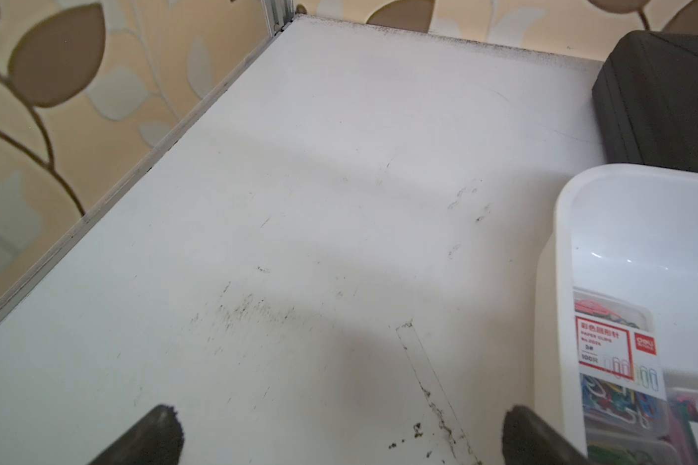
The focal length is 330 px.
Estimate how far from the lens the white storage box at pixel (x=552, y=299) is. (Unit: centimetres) 16.9 cm
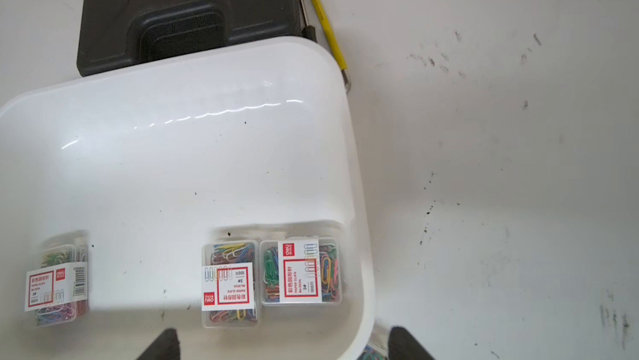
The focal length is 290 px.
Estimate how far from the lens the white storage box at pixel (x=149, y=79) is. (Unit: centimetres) 27.1 cm
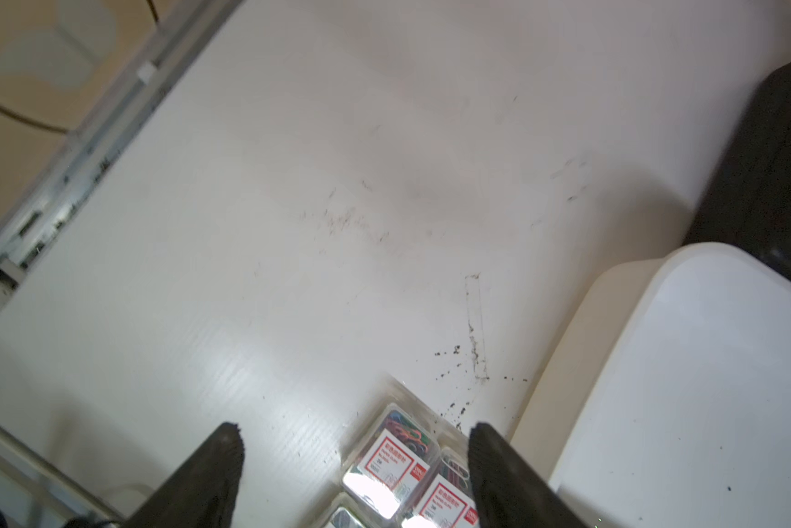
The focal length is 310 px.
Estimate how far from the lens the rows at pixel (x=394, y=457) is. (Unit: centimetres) 23.4 cm
